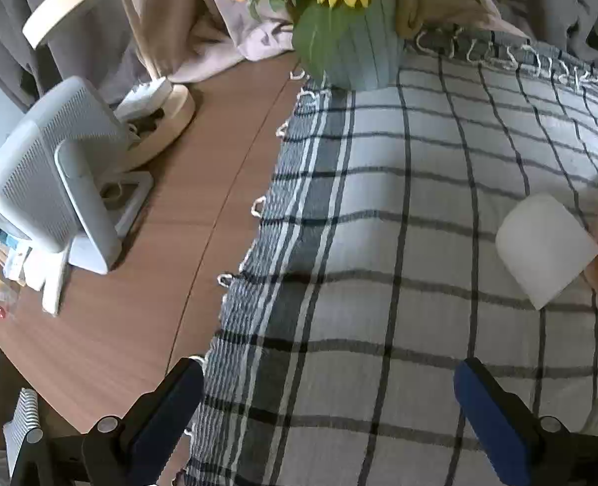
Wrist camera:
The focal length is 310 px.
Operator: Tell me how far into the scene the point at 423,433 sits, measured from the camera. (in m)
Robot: 0.157
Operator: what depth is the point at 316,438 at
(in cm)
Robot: 17.2
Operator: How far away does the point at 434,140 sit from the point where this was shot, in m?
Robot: 0.277
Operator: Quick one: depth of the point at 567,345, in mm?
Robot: 152
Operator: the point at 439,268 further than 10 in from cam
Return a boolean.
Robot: false
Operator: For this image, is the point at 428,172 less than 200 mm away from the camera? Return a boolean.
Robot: false
